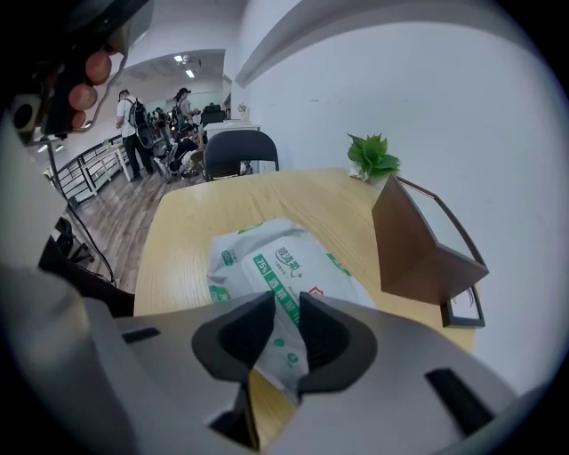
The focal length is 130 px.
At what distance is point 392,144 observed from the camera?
0.312 m

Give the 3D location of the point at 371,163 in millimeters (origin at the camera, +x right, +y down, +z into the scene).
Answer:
(266, -202, 359)

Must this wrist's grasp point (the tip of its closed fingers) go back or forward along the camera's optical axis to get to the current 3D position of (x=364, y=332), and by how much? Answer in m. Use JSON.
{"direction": "back", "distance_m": 0.058}

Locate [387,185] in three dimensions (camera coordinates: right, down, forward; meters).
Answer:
(0.206, -0.086, 0.232)

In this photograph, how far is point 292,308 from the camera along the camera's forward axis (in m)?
0.108

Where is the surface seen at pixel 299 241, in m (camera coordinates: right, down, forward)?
(0.015, 0.017, 0.157)

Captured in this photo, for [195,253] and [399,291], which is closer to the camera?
[399,291]

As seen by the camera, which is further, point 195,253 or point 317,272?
point 195,253

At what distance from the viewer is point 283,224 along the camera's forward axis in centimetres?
16.9

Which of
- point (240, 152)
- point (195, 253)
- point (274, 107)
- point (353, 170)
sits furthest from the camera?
point (274, 107)

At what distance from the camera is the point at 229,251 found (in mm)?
134

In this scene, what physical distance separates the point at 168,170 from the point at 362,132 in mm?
2379

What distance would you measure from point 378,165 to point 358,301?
1.308ft

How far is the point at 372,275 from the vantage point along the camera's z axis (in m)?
0.170

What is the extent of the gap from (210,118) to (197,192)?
116.25 inches

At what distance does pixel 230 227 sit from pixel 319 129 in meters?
0.657

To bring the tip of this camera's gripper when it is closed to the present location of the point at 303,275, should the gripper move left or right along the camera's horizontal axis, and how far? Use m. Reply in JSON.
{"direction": "right", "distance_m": 0.023}

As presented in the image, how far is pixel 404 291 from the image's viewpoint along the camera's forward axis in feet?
0.441

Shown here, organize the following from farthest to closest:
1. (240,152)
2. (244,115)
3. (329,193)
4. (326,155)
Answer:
(244,115)
(240,152)
(326,155)
(329,193)

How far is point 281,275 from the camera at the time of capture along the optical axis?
0.122 meters

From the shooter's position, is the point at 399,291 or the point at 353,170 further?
the point at 353,170

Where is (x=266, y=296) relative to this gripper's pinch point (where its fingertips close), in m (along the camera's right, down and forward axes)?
(-0.009, 0.002, -0.008)

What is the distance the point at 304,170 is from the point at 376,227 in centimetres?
30.2

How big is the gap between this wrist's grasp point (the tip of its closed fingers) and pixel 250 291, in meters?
0.033

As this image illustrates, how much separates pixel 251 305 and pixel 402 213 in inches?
8.66

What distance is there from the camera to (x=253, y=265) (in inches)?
5.00

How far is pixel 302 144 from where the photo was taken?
2.406ft
